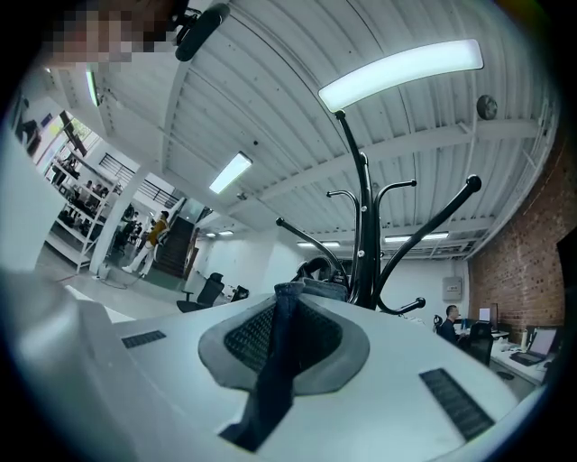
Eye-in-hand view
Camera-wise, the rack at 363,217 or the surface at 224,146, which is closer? rack at 363,217
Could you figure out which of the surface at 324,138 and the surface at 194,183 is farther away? surface at 194,183
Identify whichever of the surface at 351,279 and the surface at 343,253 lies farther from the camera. surface at 343,253
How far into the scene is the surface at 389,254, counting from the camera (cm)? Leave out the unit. 345
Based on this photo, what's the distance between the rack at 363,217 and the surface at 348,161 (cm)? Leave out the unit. 153
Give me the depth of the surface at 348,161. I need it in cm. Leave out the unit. 144
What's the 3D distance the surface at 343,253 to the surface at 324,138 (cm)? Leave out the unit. 367
